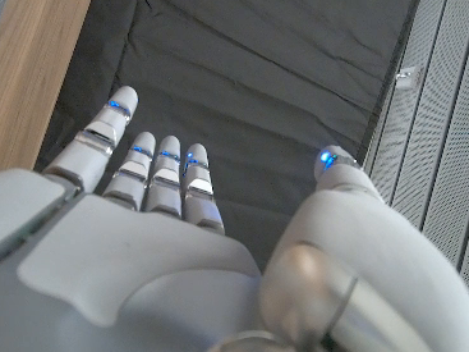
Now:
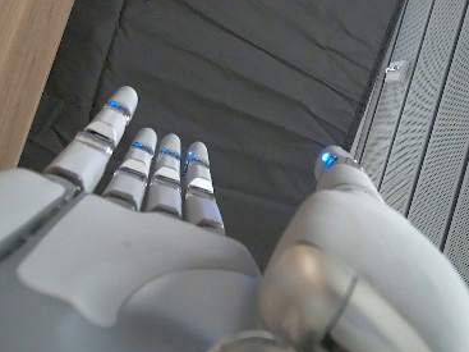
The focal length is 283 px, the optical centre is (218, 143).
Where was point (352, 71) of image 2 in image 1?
[364, 80]
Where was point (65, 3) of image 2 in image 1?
[75, 22]
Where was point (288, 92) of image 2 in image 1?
[298, 104]
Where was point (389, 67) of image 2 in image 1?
[399, 73]
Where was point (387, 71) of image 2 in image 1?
[398, 77]
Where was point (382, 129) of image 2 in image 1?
[394, 137]
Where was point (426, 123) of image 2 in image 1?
[440, 131]
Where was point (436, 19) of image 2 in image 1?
[447, 25]
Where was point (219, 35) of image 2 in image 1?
[228, 48]
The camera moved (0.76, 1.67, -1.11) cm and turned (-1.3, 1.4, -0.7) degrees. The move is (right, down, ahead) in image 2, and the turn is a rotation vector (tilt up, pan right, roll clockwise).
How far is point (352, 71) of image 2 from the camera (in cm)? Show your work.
In image 1: (364, 80)
Lens distortion: small, but non-square pixels can throw off triangulation
Depth ≈ 88.9 cm
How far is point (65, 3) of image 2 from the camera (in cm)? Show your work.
In image 1: (75, 22)
Lens distortion: small, but non-square pixels can throw off triangulation
Depth ≈ 48.6 cm
